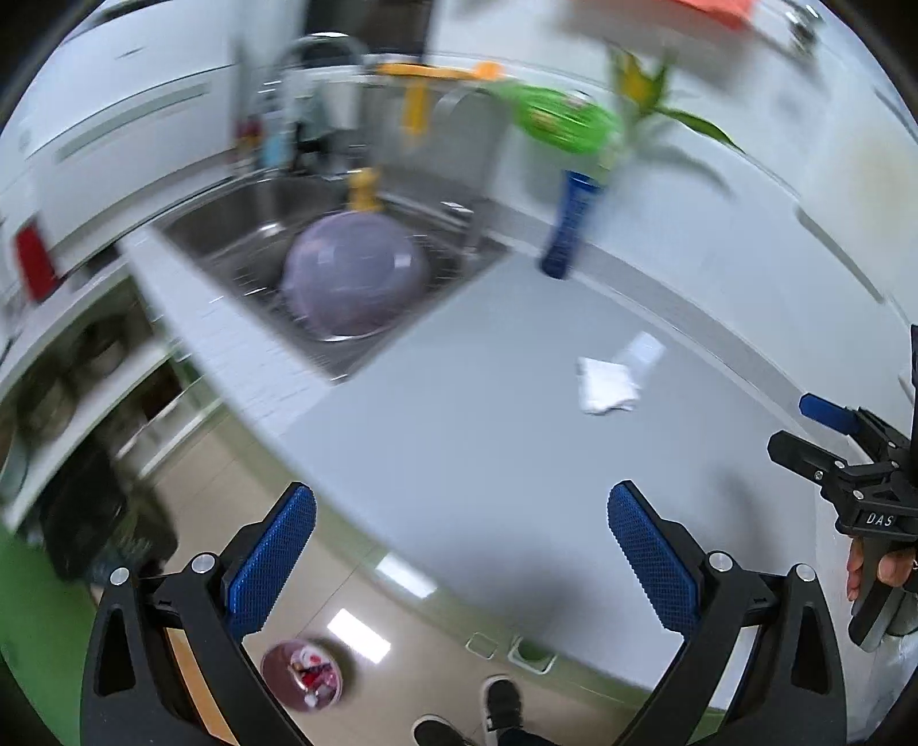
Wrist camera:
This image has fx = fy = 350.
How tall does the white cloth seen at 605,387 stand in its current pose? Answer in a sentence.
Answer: I'd say 3.7 centimetres.
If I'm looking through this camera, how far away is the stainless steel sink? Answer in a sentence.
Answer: That's 74.7 centimetres.
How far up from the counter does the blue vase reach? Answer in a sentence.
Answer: It stands 17.4 centimetres high.
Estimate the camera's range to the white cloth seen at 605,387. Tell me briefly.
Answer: Somewhere near 38.1 centimetres.
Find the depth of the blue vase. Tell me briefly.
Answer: Roughly 42.8 centimetres.
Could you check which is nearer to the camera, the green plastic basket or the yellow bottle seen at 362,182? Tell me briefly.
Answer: The green plastic basket, I think.
